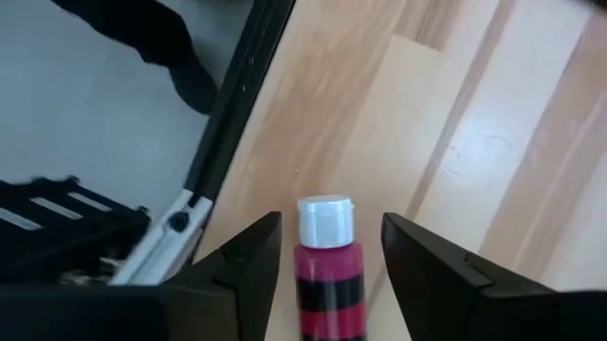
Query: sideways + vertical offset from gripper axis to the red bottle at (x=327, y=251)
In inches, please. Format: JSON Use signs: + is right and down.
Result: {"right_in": 0.0, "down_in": 1.0}
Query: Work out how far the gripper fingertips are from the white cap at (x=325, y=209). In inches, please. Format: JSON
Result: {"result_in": 1.1}
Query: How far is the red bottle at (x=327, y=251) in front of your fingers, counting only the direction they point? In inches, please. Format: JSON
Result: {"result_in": 0.8}
